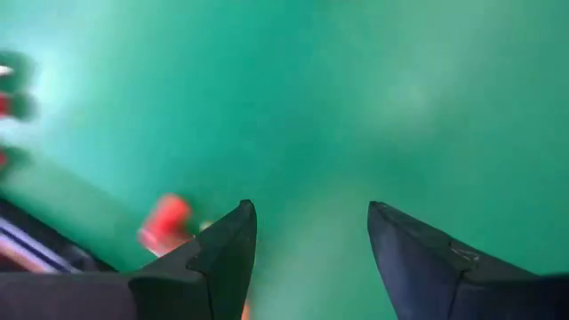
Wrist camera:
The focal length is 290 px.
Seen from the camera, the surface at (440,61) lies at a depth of 7.4 inches.
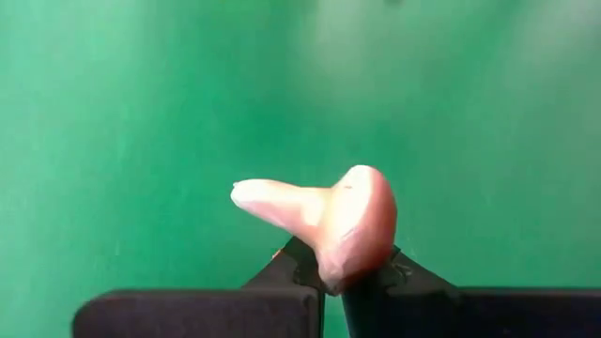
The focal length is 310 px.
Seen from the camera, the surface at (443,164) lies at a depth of 6.8 inches.
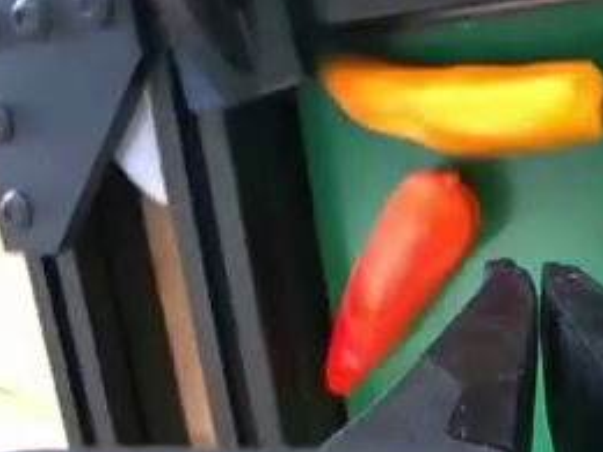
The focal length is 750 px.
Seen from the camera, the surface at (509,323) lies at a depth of 3.2 inches.
